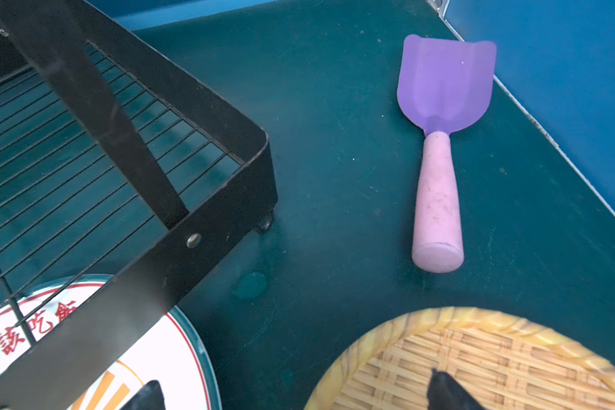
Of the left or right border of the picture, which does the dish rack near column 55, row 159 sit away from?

right

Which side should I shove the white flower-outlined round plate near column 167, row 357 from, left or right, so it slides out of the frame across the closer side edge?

right

